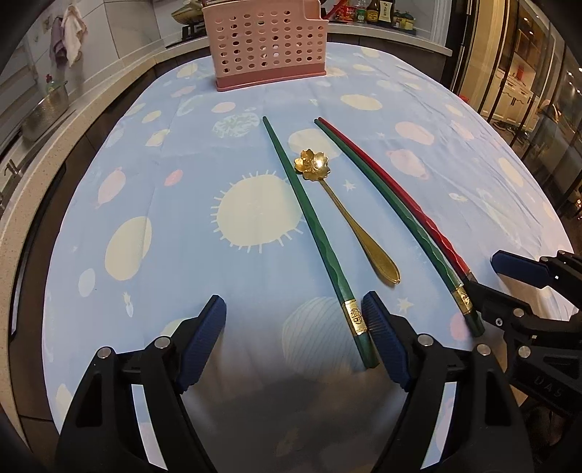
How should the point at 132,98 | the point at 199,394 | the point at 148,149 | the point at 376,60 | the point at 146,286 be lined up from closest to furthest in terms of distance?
the point at 199,394 → the point at 146,286 → the point at 148,149 → the point at 376,60 → the point at 132,98

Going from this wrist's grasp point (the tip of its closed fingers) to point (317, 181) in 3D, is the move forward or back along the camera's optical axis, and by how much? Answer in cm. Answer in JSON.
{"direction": "forward", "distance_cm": 3.4}

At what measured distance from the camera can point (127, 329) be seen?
4.22 inches

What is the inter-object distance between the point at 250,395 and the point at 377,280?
96 mm

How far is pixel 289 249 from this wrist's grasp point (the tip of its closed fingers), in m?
0.027

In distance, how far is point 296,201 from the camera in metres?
0.155

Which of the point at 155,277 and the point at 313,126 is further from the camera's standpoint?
the point at 313,126

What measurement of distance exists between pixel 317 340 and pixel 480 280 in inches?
4.93

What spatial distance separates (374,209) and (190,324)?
13.5 centimetres

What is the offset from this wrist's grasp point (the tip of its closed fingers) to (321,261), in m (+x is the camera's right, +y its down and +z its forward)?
(0.018, -0.020, 0.001)

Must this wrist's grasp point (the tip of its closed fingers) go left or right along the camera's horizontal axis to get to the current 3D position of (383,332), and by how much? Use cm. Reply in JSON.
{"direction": "right", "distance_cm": 4.0}

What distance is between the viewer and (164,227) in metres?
0.147

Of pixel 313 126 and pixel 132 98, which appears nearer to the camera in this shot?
pixel 313 126

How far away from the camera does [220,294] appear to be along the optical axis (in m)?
0.122

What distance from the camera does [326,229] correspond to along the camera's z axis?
0.142m

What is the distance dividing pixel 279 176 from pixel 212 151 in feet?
0.248

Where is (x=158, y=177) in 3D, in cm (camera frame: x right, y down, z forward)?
(-12.3, -5.5, 17.6)

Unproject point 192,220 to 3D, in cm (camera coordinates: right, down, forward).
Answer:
(-7.1, -1.2, 15.0)

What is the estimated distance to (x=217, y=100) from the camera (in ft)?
0.834

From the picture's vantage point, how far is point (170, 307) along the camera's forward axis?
11.7 centimetres

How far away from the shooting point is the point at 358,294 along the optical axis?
0.120m

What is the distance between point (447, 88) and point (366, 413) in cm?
136.9

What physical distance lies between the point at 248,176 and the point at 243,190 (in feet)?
0.050

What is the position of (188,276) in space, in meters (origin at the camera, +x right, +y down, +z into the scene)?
(-0.064, 0.025, 0.128)

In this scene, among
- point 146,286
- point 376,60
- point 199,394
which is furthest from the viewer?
point 376,60

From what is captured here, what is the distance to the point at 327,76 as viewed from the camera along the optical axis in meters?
0.294

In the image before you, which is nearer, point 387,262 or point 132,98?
point 387,262
